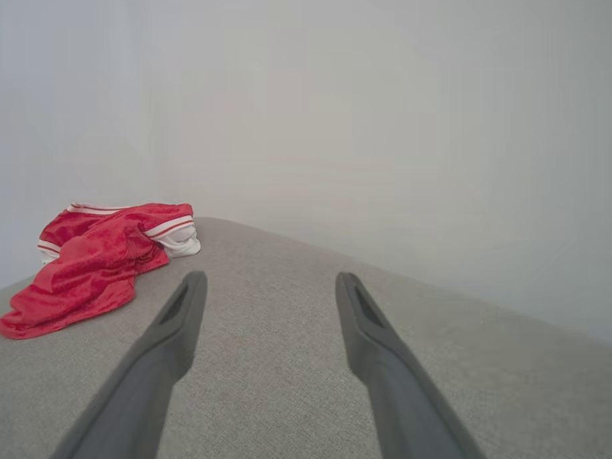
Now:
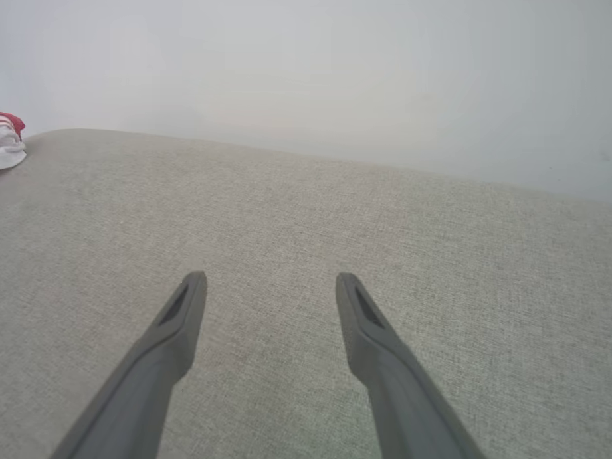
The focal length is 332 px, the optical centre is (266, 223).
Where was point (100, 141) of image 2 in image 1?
[253, 239]
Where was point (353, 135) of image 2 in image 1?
[469, 272]
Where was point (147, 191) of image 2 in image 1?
[315, 299]
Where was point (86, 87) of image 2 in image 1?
[226, 184]
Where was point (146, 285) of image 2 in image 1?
[342, 390]
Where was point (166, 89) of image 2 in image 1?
[297, 199]
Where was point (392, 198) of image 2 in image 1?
[542, 353]
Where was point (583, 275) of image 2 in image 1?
out of view
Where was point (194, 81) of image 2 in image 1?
[325, 198]
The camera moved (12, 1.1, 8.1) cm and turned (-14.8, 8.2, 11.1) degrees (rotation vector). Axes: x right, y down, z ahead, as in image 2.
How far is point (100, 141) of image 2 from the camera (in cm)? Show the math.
Same point in image 1: (253, 239)
Lens distortion: small
Corrected for the turn = (253, 239) rotated by (14.8, -8.2, -11.1) degrees = (199, 159)
Parallax in x = 199 - 100 = 99 px
Pixels from centre = 199 - 266 = -67 px
Depth = (focal length * move right - pixels from centre * move ahead) / parallax = (332 * 12 - (-67) * 8.1) / 99 = (3984 - (-542.7)) / 99 = 4526.7 / 99 = 45.7 cm
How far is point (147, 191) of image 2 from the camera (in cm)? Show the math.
Same point in image 1: (315, 299)
Lens distortion: small
Corrected for the turn = (315, 299) rotated by (14.8, -8.2, -11.1) degrees = (272, 206)
Parallax in x = 272 - 147 = 125 px
Pixels from centre = 272 - 266 = 6 px
Depth = (focal length * move right - pixels from centre * move ahead) / parallax = (332 * 12 - 6 * 8.1) / 125 = (3984 - 48.6) / 125 = 3935.4 / 125 = 31.5 cm
